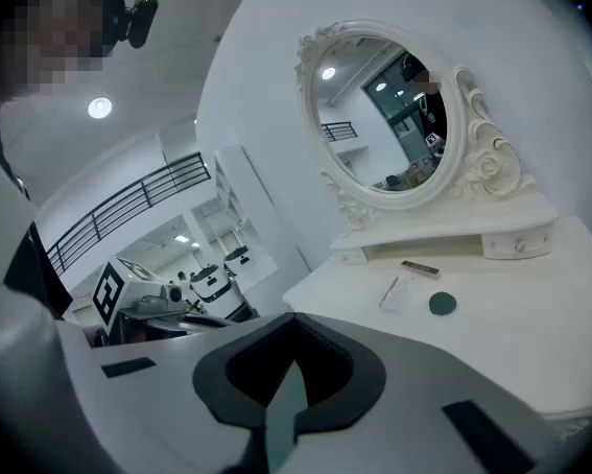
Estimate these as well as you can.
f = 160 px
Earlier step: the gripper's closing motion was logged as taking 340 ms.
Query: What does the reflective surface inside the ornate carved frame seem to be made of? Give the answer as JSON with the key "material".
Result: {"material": "glass"}
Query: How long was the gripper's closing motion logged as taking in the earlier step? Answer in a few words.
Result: 340 ms
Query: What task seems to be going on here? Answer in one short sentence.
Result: A gripper seems to be handling small items on a dressing table.
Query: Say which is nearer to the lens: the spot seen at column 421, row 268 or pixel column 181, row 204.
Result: spot seen at column 421, row 268
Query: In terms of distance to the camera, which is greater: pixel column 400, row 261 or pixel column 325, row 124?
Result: pixel column 325, row 124
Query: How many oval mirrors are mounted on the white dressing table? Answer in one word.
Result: One
